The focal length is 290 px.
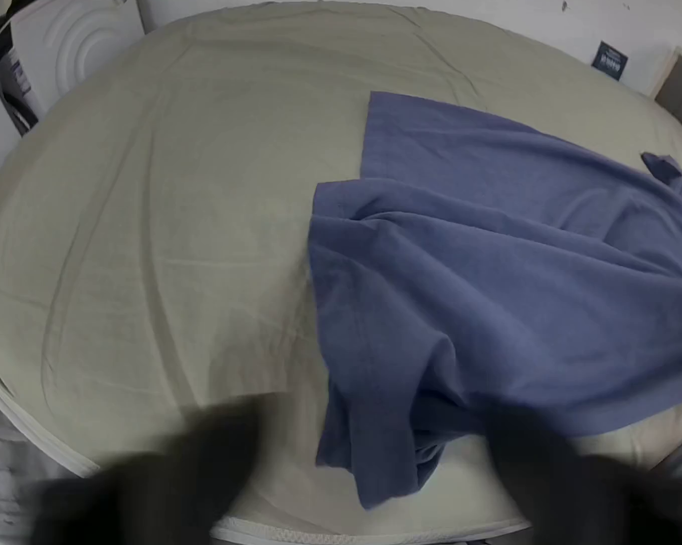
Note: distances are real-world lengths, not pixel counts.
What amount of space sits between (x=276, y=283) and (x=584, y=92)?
67.6 centimetres

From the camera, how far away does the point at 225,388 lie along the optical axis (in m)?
0.13

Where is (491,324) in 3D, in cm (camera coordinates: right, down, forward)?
(8.2, 2.9, 14.1)

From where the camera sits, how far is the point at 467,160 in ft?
0.69

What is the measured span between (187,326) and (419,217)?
0.16 m

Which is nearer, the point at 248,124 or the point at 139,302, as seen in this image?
the point at 139,302

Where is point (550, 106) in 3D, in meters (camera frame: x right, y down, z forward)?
(0.291, -0.241, 0.286)

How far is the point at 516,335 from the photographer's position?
0.14 meters

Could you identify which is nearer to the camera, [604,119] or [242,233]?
[242,233]

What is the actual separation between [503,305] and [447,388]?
0.07 meters

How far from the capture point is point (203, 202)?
193mm

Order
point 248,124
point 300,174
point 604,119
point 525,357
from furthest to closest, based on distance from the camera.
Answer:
point 604,119 → point 248,124 → point 300,174 → point 525,357

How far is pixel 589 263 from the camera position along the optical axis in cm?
15.9

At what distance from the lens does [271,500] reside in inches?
4.18

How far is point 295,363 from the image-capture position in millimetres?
138

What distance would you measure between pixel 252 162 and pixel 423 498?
24.7 cm

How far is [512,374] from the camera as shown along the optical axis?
0.13 metres

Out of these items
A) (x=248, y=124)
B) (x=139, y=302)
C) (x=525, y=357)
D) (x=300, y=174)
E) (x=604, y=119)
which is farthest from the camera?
(x=604, y=119)

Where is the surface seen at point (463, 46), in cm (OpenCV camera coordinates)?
(21.3, -42.0, 38.3)

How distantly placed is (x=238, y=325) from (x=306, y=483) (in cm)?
8.8

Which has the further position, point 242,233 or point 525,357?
point 242,233

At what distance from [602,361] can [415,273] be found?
14.7cm

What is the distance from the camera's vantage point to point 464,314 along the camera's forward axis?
0.14 m
